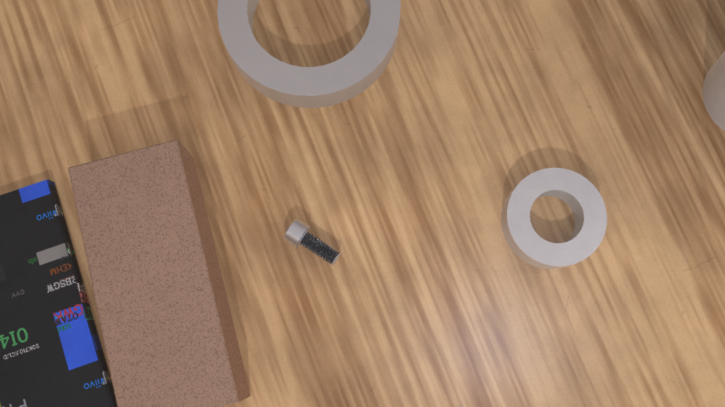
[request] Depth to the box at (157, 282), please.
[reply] ~408mm
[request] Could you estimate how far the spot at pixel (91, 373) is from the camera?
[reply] ~432mm
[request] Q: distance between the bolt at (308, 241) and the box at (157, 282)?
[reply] ~90mm
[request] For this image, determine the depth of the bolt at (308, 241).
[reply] ~444mm
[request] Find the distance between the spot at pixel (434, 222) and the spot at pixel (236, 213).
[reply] ~122mm
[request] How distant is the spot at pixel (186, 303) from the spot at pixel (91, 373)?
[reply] ~80mm
